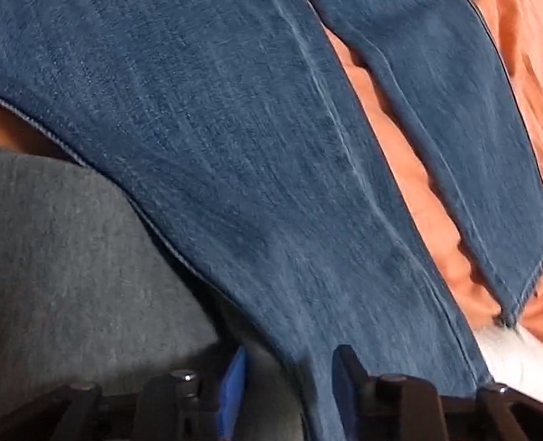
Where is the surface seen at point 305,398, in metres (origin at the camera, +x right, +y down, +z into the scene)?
(0.012, 0.064, 0.159)

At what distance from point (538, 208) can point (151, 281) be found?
0.426m

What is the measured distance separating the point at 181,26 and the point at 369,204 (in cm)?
16.1

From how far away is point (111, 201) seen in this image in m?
0.147

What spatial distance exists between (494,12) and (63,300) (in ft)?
1.713

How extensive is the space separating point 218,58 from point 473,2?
1.098 ft

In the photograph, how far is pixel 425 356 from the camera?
0.265 m

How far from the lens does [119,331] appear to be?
0.440 feet

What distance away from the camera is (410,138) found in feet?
1.122

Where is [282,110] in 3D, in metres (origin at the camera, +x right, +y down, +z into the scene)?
(0.006, -0.066, 0.276)

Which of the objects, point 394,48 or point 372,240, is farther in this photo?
point 394,48

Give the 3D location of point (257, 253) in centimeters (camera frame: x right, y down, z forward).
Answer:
(-0.5, 1.3, 17.9)

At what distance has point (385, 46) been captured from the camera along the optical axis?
345 millimetres

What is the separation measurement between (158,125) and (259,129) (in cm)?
6.2

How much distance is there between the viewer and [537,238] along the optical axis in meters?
0.420

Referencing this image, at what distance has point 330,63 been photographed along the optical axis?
0.300m

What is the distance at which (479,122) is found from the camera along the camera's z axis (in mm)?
393

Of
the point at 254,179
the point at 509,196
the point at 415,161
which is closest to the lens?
the point at 254,179

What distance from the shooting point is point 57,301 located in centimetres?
12.4

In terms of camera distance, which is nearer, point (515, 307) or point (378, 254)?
point (378, 254)

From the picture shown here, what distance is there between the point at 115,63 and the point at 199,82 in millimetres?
49

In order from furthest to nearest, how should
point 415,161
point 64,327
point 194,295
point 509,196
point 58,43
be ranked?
1. point 509,196
2. point 415,161
3. point 58,43
4. point 194,295
5. point 64,327

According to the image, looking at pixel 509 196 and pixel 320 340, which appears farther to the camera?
pixel 509 196
